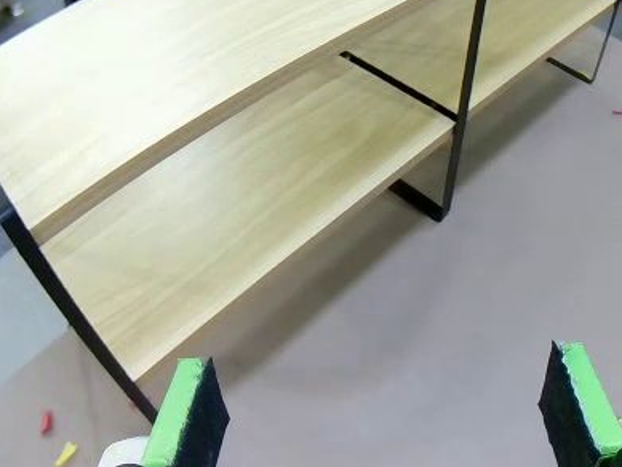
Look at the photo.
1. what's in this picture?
a light wooden shelf unit with black metal legs stands on a greyish floor, with two green-tipped gripper fingers at the bottom and a few small red and yellow bits on the floor.
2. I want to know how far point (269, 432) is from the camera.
54.8 centimetres
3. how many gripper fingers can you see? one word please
two
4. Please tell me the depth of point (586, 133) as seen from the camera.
78.2 centimetres
